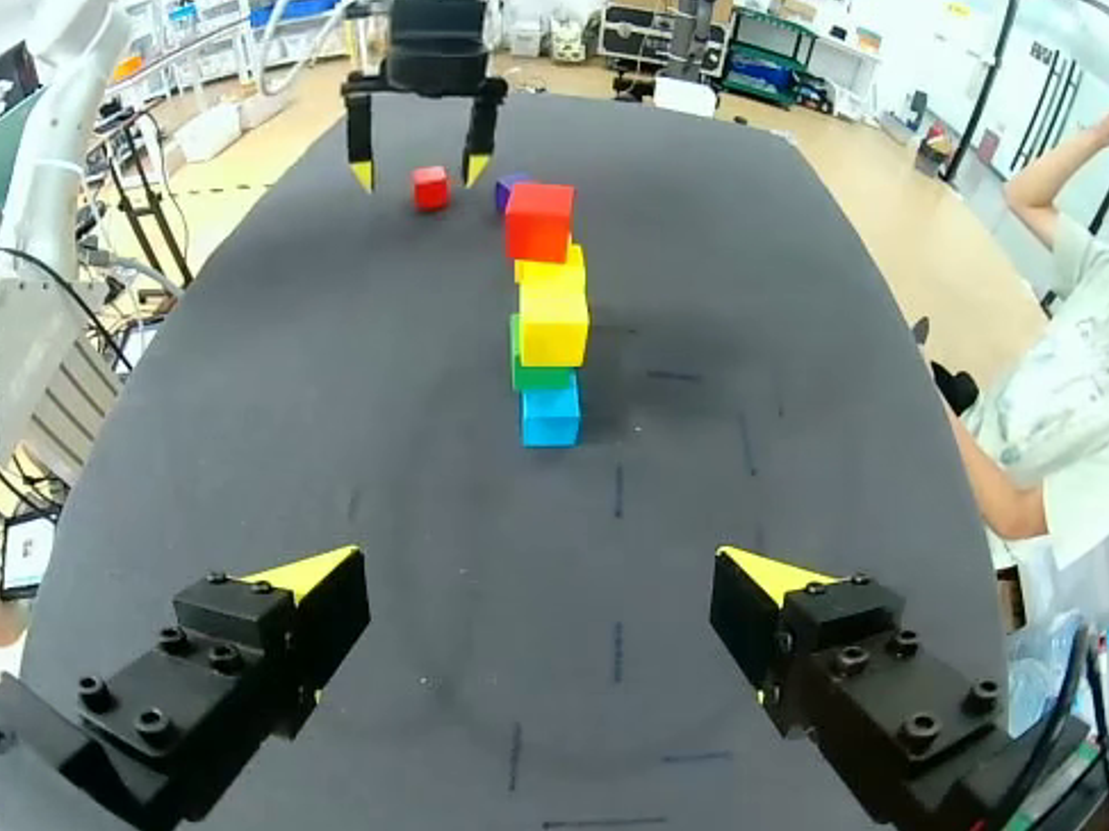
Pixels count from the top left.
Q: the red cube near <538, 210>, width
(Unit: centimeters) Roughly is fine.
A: 3 cm.
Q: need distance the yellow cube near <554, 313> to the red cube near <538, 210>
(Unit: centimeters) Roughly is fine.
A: 5 cm.
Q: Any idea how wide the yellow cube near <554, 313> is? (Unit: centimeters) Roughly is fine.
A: 3 cm.
